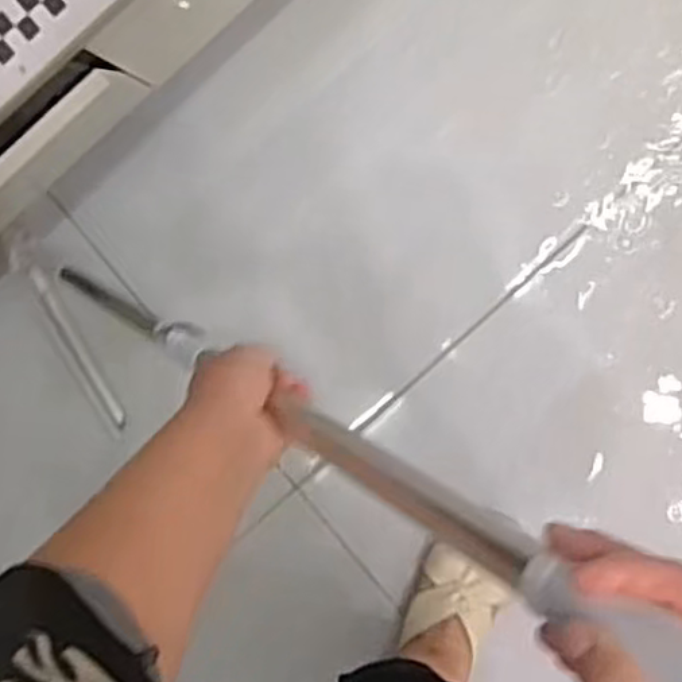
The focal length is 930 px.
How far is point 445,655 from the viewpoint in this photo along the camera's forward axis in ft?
3.58

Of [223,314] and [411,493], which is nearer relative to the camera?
[411,493]

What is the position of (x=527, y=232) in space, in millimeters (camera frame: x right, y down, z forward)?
(226, -132, 1108)

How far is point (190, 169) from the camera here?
3.736 ft

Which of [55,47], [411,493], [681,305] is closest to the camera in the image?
[411,493]

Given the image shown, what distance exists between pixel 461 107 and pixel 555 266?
0.22 m

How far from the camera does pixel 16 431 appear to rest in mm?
1213

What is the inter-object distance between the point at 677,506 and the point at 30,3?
2.874 feet

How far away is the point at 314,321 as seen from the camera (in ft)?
3.76

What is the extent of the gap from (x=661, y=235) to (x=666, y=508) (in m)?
0.32

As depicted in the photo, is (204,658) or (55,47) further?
(204,658)

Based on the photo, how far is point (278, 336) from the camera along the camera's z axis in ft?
3.79

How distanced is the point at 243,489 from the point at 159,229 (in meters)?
0.68

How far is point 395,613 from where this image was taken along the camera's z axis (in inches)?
45.66

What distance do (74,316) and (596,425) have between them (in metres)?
0.64

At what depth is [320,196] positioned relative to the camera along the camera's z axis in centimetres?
112.3

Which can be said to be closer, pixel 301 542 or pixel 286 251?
pixel 286 251

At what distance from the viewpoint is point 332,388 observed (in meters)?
1.15

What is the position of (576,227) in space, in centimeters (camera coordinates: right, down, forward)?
(28.3, -13.7, 109.9)

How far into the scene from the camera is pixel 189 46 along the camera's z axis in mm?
948

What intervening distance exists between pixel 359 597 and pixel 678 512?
422 millimetres

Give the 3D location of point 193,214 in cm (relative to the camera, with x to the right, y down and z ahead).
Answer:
(-18.3, -15.8, 115.0)

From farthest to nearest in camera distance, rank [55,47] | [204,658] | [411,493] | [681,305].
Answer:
[204,658]
[681,305]
[55,47]
[411,493]
